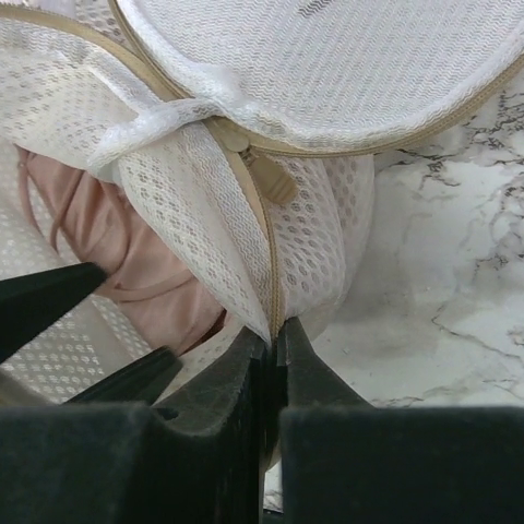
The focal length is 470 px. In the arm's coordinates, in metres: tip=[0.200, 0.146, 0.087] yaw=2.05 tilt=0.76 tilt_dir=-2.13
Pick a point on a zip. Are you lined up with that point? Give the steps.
Zip: pixel (249, 141)
Where the gripper would land if it went straight down: (353, 268)
Offset right in the image ~ -0.009 m
Offset up in the image ~ 0.056 m
Image right, in the arm's axes = (cos(yaw), sin(yaw)) = (cos(2.05), sin(2.05)) = (-0.461, 0.887)
Image up, in the arm's axes = (-sin(yaw), cos(yaw)) = (-0.887, -0.461)
Move = offset right * image right + offset up * image up = -0.009 * (-0.461, 0.887) + 0.056 * (-0.887, -0.461) = (-0.046, -0.034) m
New position = tip + move = (0.200, 0.146) + (-0.046, -0.034) = (0.154, 0.112) m
Distance to move = sqrt((-0.046)**2 + (-0.034)**2) = 0.057 m
Lined up (within 0.02 m)? 0.057 >= 0.02, so no
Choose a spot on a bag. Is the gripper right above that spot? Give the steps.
Bag: pixel (223, 104)
Where the gripper would land if it went straight down: (353, 268)
Offset right in the image ~ -0.014 m
Offset up in the image ~ 0.066 m
Image right, in the arm's axes = (cos(yaw), sin(yaw)) = (cos(2.05), sin(2.05)) = (-0.461, 0.887)
Image up, in the arm's axes = (-sin(yaw), cos(yaw)) = (-0.887, -0.461)
Move = offset right * image right + offset up * image up = -0.014 * (-0.461, 0.887) + 0.066 * (-0.887, -0.461) = (-0.052, -0.043) m
New position = tip + move = (0.200, 0.146) + (-0.052, -0.043) = (0.148, 0.103) m
Distance to move = sqrt((-0.052)**2 + (-0.043)**2) = 0.067 m
Lined up (within 0.02 m)? 0.067 >= 0.02, so no
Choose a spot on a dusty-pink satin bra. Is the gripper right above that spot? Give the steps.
Dusty-pink satin bra: pixel (175, 313)
Where the gripper would land if it went straight down: (353, 268)
Offset right in the image ~ -0.058 m
Offset up in the image ~ -0.012 m
Image right, in the arm's axes = (cos(yaw), sin(yaw)) = (cos(2.05), sin(2.05)) = (-0.461, 0.887)
Image up, in the arm's axes = (-sin(yaw), cos(yaw)) = (-0.887, -0.461)
Move = offset right * image right + offset up * image up = -0.058 * (-0.461, 0.887) + (-0.012) * (-0.887, -0.461) = (0.037, -0.046) m
New position = tip + move = (0.200, 0.146) + (0.037, -0.046) = (0.237, 0.100) m
Distance to move = sqrt(0.037**2 + (-0.046)**2) = 0.059 m
Lined up (within 0.02 m)? 0.059 >= 0.02, so no
